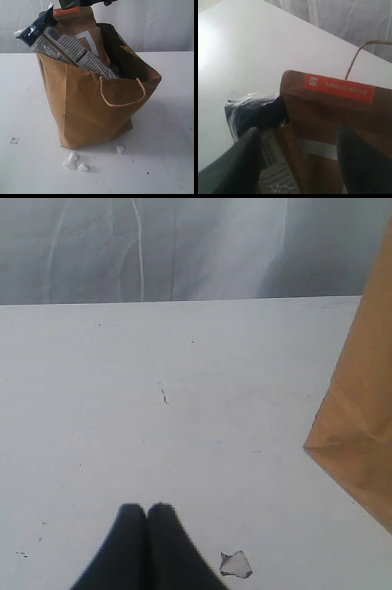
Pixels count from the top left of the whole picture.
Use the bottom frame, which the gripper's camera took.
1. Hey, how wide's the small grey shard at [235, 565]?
~19 mm
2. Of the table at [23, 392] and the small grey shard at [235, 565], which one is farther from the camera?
the table
